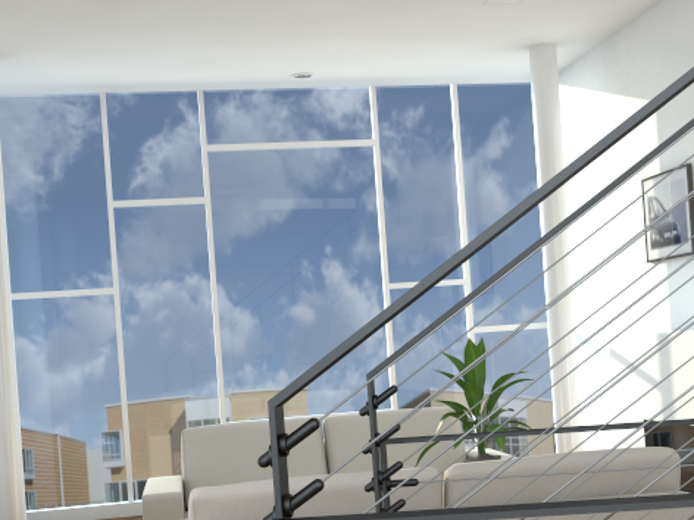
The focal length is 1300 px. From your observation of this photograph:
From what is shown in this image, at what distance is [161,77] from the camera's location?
23.8ft

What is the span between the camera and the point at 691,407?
524 centimetres

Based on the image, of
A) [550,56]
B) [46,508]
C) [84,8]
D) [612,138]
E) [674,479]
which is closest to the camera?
[612,138]

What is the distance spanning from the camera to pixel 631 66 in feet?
21.6

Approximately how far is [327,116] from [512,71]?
1.12 meters

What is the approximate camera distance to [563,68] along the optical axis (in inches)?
299

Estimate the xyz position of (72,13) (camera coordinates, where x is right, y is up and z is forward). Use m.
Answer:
(-1.18, 1.06, 5.86)

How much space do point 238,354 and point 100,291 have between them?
2.80 ft

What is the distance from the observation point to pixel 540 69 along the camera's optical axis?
6.91 m

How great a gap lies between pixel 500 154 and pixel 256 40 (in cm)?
202

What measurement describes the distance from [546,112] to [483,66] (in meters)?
0.68

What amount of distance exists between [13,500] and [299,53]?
265 centimetres

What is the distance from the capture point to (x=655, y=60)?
6.26 m

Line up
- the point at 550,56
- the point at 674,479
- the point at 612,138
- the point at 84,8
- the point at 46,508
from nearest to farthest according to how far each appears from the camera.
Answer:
the point at 612,138, the point at 674,479, the point at 84,8, the point at 550,56, the point at 46,508

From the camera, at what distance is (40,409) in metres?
7.44

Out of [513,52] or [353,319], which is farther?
[353,319]

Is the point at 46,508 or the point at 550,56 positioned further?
the point at 46,508

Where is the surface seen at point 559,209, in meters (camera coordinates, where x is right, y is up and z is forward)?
(1.13, 0.27, 6.86)

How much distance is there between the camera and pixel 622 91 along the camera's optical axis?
22.0ft

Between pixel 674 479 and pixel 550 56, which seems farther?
pixel 550 56

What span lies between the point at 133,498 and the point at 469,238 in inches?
98.1

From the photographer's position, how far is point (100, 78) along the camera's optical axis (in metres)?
7.21

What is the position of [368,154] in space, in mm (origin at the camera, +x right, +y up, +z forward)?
(132, 623, 7822)
